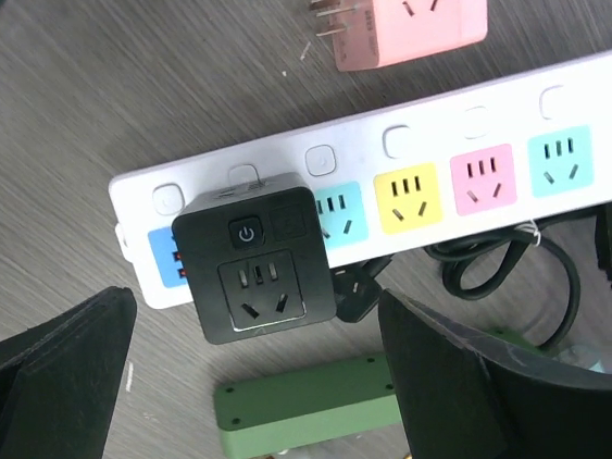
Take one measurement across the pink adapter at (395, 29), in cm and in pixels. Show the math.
True size ~ 8.9 cm
Edges: (321, 29), (487, 29)
Size in pixels = 487 - 321 = 166 px
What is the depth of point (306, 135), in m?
0.219
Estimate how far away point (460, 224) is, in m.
0.230
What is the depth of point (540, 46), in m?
0.278
